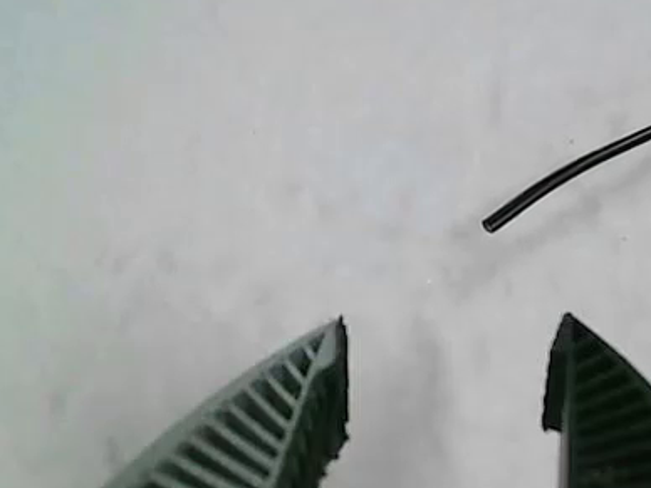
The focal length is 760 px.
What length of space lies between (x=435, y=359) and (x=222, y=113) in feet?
0.305

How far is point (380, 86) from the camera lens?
0.200 m

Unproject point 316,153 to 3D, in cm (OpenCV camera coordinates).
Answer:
(-0.2, -2.4, 19.8)

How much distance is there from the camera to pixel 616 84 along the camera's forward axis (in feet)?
0.588

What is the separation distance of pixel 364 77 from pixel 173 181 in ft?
0.193

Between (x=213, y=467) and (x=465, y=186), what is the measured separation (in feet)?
0.355

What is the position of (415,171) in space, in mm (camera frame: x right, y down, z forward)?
(22, -18, 187)

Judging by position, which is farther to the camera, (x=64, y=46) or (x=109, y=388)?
(x=64, y=46)

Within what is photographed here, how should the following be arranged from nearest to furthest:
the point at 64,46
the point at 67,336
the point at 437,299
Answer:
the point at 437,299 < the point at 67,336 < the point at 64,46

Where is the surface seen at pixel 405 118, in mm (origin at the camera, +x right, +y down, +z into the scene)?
(20, -32, 194)

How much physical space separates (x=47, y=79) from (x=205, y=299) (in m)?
0.099

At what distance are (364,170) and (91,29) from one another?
11.0 centimetres

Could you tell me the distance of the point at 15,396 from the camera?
0.646ft

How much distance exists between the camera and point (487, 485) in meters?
0.155

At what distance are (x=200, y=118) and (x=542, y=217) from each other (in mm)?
99

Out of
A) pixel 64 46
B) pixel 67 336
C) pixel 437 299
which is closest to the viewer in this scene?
pixel 437 299

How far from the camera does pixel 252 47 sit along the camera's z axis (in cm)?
21.7

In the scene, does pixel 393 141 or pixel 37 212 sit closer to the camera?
pixel 393 141

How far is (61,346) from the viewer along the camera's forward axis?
19.9 cm

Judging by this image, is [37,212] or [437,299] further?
[37,212]

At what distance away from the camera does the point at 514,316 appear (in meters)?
0.166

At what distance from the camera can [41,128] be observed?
0.232 metres

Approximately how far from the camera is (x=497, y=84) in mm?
189
